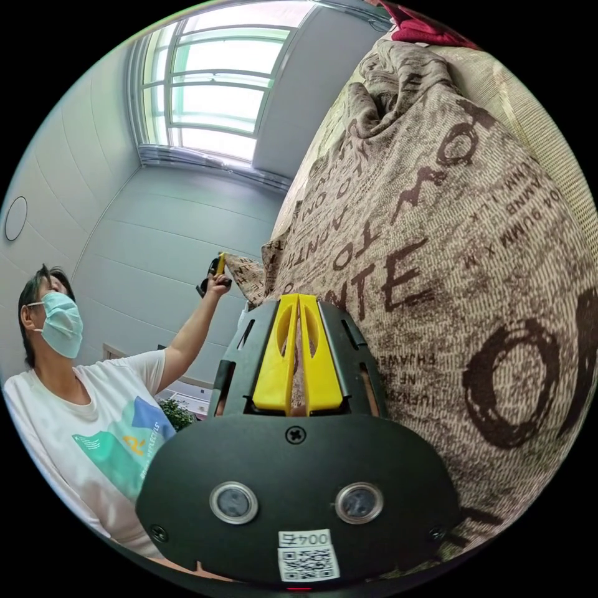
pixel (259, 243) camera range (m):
2.48
